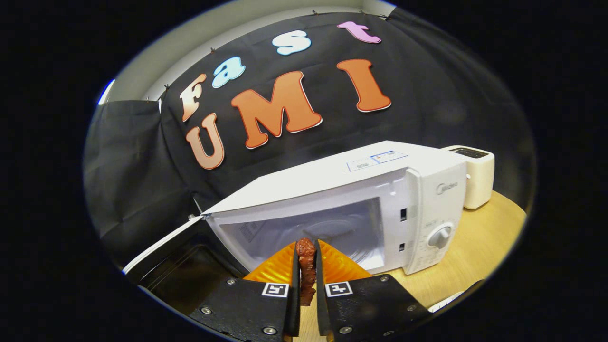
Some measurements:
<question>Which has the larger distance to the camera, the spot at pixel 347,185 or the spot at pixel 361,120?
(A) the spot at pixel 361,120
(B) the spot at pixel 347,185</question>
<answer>(A)</answer>
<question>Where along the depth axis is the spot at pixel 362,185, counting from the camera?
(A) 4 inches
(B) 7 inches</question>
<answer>(B)</answer>
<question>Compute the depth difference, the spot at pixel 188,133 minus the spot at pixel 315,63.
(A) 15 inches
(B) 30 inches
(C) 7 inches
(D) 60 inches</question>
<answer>(C)</answer>
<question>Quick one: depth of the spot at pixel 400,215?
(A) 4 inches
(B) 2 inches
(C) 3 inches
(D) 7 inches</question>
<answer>(D)</answer>
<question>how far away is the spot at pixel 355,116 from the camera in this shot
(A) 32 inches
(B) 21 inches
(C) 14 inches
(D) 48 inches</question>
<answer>(B)</answer>
